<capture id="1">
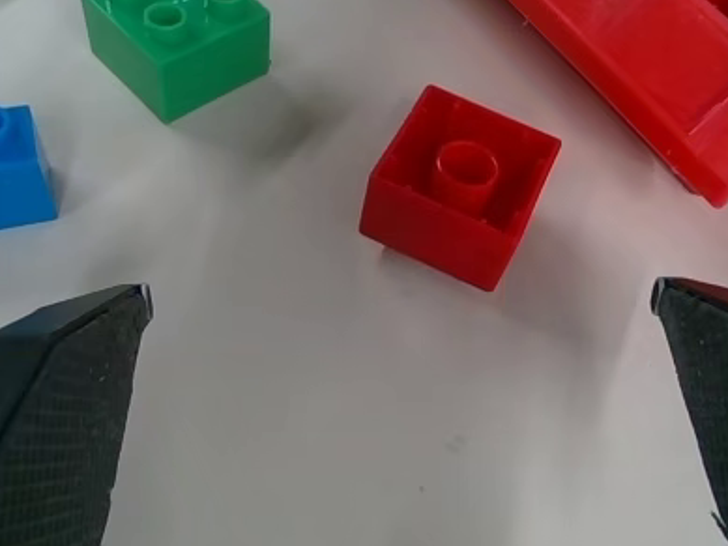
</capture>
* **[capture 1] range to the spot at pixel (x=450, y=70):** 0.195 m
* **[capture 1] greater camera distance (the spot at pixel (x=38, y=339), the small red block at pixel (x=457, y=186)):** the small red block at pixel (x=457, y=186)
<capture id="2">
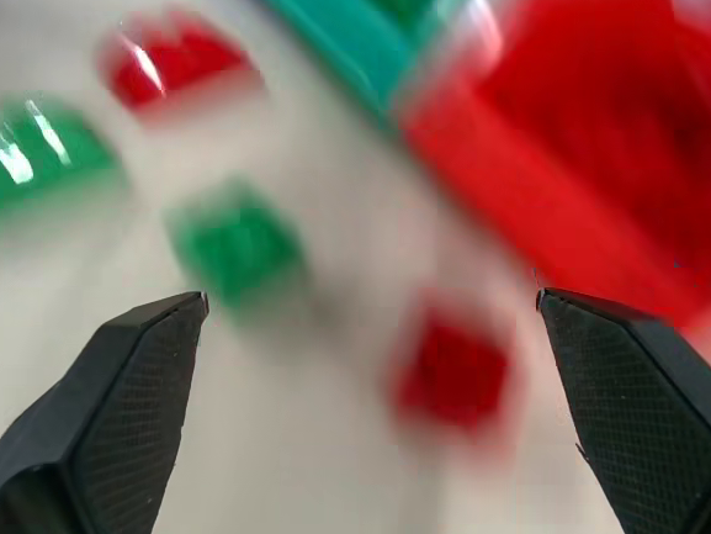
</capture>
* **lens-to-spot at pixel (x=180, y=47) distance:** 0.222 m
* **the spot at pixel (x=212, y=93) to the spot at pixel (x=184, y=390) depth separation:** 0.140 m
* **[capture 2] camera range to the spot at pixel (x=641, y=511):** 0.070 m
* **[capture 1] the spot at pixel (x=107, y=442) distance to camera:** 0.087 m
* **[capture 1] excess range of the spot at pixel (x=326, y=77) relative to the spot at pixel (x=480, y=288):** 0.031 m
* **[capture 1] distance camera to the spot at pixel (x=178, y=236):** 0.158 m
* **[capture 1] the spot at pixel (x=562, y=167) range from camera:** 0.179 m
